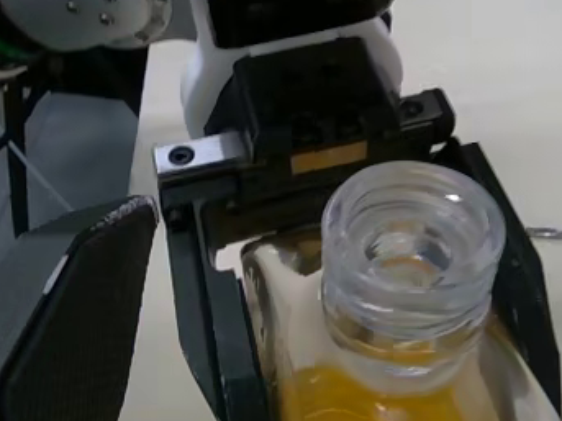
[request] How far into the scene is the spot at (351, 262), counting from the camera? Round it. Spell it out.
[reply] Ten centimetres
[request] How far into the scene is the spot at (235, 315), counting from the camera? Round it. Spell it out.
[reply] Fourteen centimetres
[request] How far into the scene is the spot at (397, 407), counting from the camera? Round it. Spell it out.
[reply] Eleven centimetres
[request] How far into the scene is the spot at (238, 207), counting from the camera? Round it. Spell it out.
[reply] Fifteen centimetres
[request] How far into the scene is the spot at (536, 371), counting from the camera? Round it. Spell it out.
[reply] Fourteen centimetres
